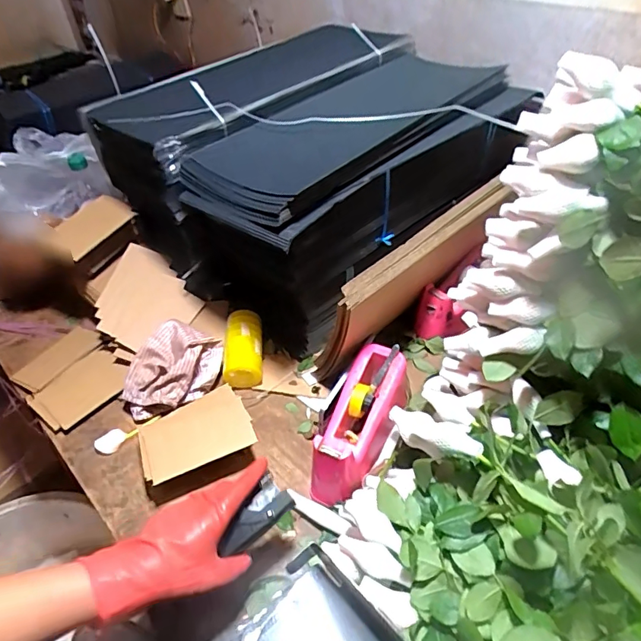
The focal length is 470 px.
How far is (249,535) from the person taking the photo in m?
0.51

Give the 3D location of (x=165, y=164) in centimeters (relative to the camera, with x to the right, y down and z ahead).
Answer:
(-23.1, -23.3, 70.0)

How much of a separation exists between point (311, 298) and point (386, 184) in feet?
0.66

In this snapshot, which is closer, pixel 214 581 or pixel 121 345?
pixel 214 581

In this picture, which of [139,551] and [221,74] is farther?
[221,74]

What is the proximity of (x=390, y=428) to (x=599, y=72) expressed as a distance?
1.568ft

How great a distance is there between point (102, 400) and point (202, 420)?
0.21 meters

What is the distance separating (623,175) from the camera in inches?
18.09

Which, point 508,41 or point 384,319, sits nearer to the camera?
point 384,319

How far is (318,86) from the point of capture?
2.549 feet

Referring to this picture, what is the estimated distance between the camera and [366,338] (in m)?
0.73

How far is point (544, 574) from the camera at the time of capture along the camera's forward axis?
434 millimetres

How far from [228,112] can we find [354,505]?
59.7 cm

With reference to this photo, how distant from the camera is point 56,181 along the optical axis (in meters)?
1.02

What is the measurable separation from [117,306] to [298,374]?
350 mm

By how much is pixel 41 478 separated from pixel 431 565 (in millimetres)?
1248

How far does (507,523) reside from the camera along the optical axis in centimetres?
47.4

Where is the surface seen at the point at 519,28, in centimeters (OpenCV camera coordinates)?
(34.2, -50.4, 81.1)

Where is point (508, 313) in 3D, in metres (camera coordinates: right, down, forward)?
(0.227, -0.009, 0.569)

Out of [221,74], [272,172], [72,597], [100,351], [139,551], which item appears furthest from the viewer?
[221,74]

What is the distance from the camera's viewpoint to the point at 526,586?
436mm

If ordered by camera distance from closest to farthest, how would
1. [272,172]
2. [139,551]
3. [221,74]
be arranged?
[139,551], [272,172], [221,74]

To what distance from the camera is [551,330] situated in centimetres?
52.1
